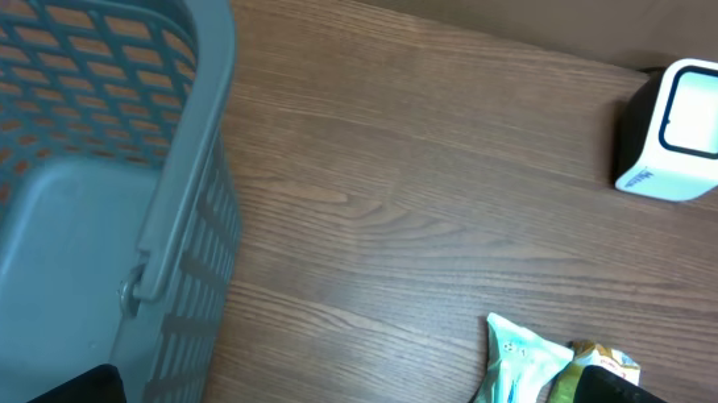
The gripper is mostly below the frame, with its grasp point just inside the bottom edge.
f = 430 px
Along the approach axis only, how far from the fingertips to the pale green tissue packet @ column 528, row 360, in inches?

Around 9.6in.

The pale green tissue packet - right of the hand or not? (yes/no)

Yes.

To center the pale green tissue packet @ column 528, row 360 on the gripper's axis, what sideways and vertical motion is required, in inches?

7.0in to the right and 8.2in down.

